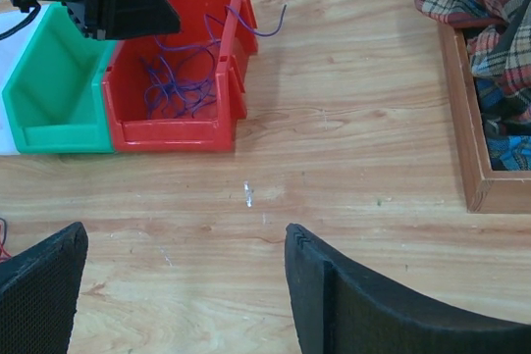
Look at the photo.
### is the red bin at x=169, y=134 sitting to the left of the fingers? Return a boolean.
True

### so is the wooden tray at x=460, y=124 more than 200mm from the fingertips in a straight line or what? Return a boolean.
True

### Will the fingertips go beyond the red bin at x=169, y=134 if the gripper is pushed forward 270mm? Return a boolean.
True

